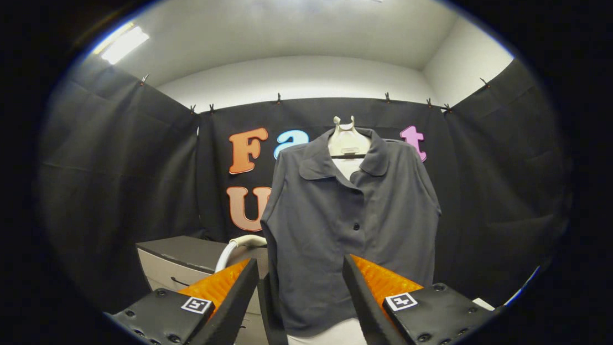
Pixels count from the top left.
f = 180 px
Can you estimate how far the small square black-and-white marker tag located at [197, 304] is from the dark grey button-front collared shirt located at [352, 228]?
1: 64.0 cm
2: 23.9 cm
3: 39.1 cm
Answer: 3: 39.1 cm
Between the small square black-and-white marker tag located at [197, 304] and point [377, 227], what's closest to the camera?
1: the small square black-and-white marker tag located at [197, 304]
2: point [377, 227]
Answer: 1: the small square black-and-white marker tag located at [197, 304]
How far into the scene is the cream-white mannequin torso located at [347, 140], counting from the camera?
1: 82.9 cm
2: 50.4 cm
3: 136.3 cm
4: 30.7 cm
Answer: 2: 50.4 cm
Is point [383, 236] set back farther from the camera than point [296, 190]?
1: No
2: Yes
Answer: 1: No
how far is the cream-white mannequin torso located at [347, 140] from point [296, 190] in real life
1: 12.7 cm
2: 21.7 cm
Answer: 2: 21.7 cm
